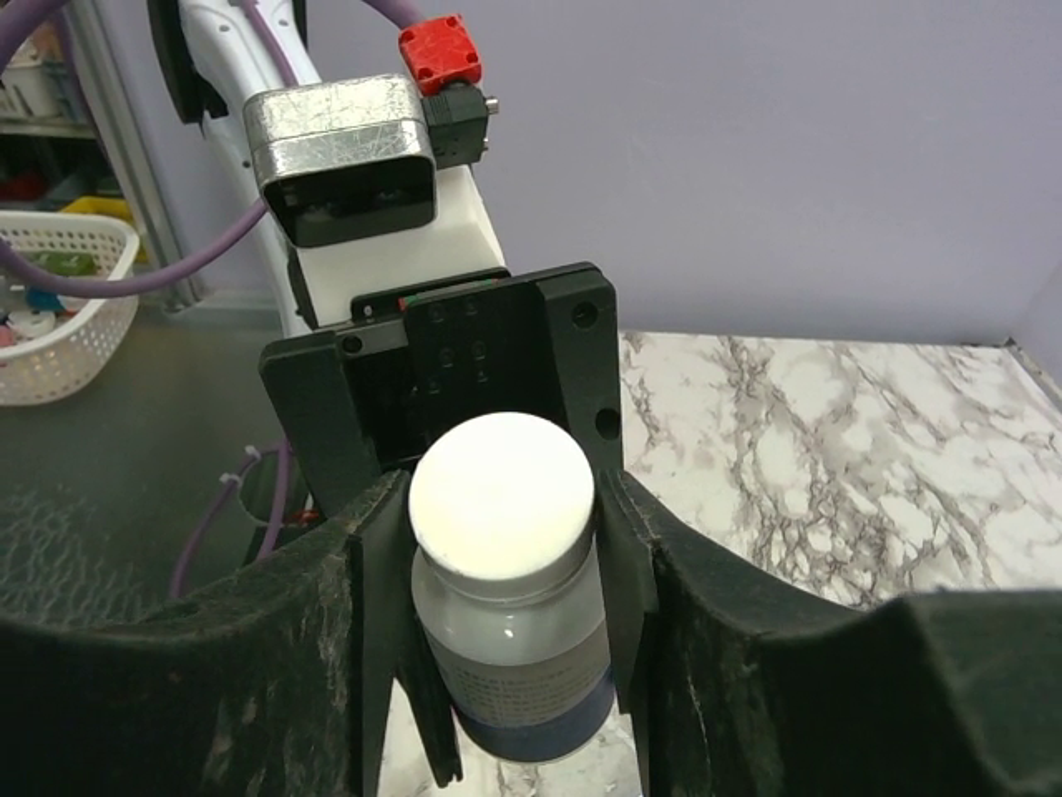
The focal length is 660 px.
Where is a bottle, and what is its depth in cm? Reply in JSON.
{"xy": [506, 580], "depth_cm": 12.4}
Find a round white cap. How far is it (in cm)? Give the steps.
Location: (503, 485)
Edge pixels: (501, 414), (501, 598)
Size in pixels = 598 - 414 = 184 px
True size ≈ 3.9 cm
Distance from the camera = focal length · true size / size in pixels = 660 · 3.9 / 184 = 14.0 cm
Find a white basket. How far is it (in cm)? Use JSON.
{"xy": [45, 369], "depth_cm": 59.3}
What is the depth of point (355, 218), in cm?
17.6
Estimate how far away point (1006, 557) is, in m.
0.575
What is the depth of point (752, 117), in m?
0.650
